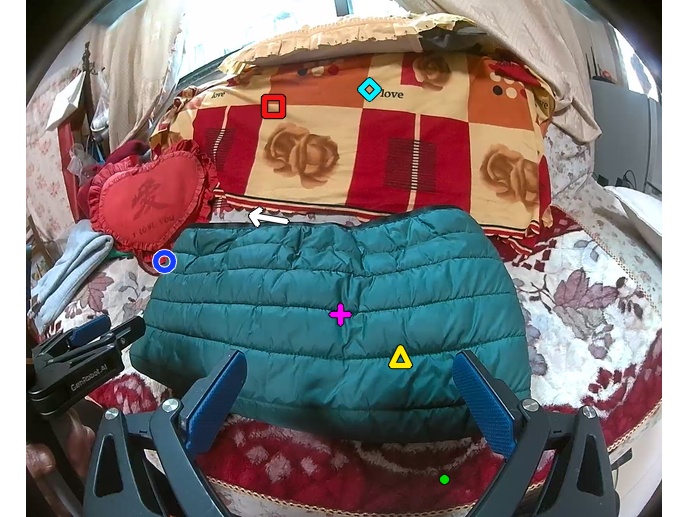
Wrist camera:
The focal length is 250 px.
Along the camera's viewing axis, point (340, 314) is 0.211 m out.
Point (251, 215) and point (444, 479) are 0.636 m apart.
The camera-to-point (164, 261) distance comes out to 0.540 m.
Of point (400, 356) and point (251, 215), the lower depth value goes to point (400, 356).
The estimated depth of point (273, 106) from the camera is 0.504 m.
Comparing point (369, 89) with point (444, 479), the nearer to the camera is point (444, 479).
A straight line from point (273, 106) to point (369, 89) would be 0.252 m long.
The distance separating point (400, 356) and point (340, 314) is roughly 0.062 m.
